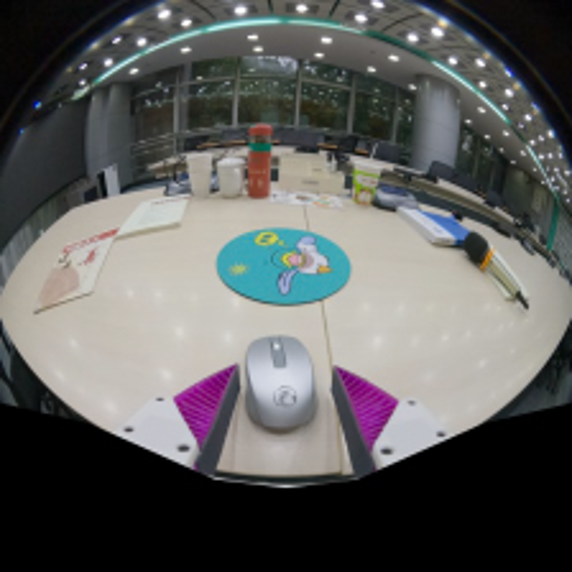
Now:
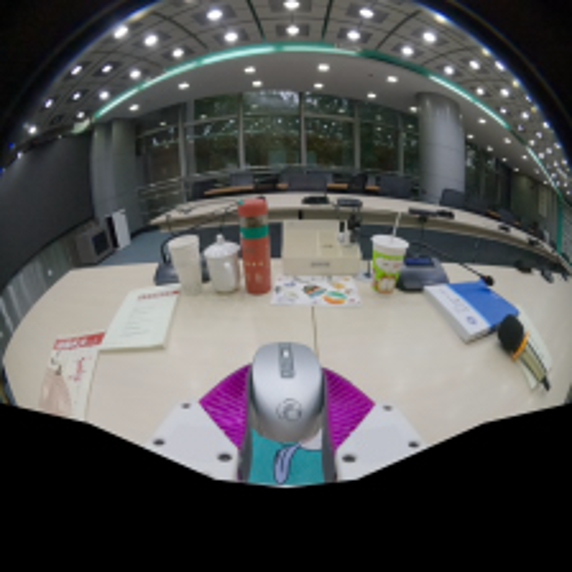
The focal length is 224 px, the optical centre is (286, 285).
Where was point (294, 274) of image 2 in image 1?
[288, 189]
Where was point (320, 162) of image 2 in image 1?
[312, 124]
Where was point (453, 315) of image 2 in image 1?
[421, 224]
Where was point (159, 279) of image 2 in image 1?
[169, 193]
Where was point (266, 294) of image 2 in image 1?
[265, 198]
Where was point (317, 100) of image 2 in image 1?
[316, 69]
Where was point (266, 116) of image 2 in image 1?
[262, 78]
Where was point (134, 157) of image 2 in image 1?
[128, 116]
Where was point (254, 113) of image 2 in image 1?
[250, 75]
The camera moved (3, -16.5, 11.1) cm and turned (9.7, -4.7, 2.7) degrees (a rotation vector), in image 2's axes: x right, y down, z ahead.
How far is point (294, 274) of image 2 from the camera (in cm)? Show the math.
In image 1: (288, 189)
Lens distortion: too large to triangulate
Depth ≈ 62.1 cm
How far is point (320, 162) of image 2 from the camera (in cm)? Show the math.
In image 1: (312, 124)
Lens distortion: too large to triangulate
Depth ≈ 445.5 cm
